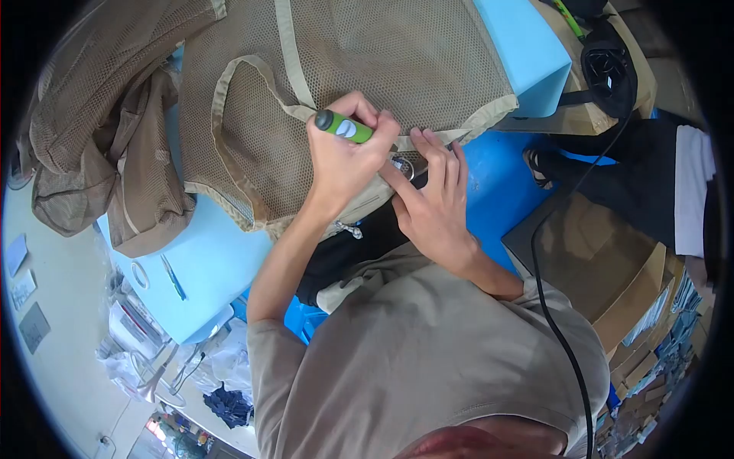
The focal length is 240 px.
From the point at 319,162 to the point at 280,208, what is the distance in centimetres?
11.8

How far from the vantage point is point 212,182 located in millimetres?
293

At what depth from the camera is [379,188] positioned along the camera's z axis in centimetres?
28.6

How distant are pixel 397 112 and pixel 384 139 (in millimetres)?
67

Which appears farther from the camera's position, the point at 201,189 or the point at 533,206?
the point at 533,206

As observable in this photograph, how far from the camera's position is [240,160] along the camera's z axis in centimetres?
28.9

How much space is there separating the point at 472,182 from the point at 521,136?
1.228ft

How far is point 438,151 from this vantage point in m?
0.233

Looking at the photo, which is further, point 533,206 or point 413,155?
point 533,206

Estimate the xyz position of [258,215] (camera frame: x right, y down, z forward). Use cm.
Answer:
(-13.1, -2.3, 27.4)

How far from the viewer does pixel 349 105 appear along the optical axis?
19.6 centimetres

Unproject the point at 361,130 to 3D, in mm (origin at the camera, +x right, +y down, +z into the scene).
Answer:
(-2, -100, 212)

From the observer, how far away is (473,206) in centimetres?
102.2

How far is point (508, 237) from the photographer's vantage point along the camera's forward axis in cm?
101.0

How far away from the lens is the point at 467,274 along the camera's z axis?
0.980 feet

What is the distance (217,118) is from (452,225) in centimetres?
35.1

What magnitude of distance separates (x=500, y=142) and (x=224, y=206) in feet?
3.693

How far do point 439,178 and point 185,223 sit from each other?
404 millimetres

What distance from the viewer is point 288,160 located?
0.952 feet

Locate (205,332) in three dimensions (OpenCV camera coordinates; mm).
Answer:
(-633, 397, 722)
